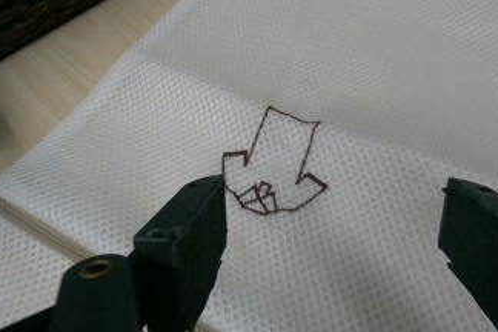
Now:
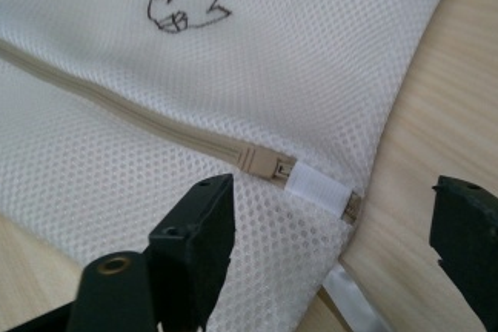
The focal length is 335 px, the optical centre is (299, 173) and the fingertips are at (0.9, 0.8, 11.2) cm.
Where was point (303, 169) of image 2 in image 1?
out of view
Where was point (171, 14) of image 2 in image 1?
[253, 184]
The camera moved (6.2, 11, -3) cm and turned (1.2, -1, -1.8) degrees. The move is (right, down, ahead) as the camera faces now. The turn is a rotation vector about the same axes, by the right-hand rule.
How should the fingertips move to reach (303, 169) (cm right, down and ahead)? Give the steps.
Same point in image 1: out of view, so can't triangulate
Estimated depth ≈ 12.3 cm
Right of the camera = (x − centre x) × depth ÷ focal length = (303 − 299) × 12.3 ÷ 335 = 0.1 cm
Down from the camera = (y − centre y) × depth ÷ focal length = (169 − 173) × 12.3 ÷ 335 = -0.1 cm
From the fingertips = (right, down, depth) − fingertips = (0.1, -0.1, 12.3) − (0.9, 0.8, 11.2) = (-0.8, -0.9, 1.1) cm
Between the fingers? maybe
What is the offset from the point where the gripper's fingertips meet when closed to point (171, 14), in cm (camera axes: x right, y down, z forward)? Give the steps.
Same point in image 1: (253, 184)
Lens distortion: small
Corrected for the turn = (253, 184) rotated by (-1.2, 1, 1.8) degrees = (258, 190)
Parallax in y = 190 − 14 = 176 px
Pixels from centre = 190 − 173 = 17 px
Depth = (focal length × move down − pixels from centre × move ahead) ÷ parallax = (335 × 11 − 17 × (-3)) ÷ 176 = (3685 − (-51)) ÷ 176 = 3736 ÷ 176 = 21.2 cm
Right of the camera = (x − centre x) × depth ÷ focal length = (171 − 299) × 21.2 ÷ 335 = -8.1 cm
Down from the camera = (y − centre y) × depth ÷ focal length = (14 − 173) × 21.2 ÷ 335 = -10.1 cm
From the fingertips = (right, down, depth) − fingertips = (-8.1, -10.1, 21.2) − (0.9, 0.8, 11.2) = (-9.0, -10.9, 10.0) cm
Between the fingers? no
